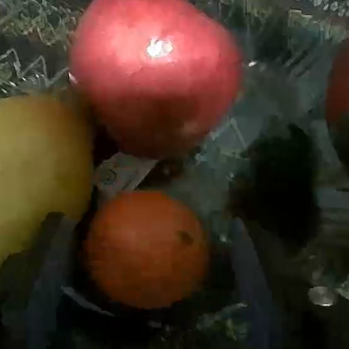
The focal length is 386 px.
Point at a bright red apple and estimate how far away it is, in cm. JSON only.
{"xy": [154, 66], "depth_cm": 13.0}
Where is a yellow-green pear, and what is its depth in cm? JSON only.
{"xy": [6, 181], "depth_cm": 11.5}
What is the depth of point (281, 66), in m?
0.200
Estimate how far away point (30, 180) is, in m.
0.119
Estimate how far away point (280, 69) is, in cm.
20.1
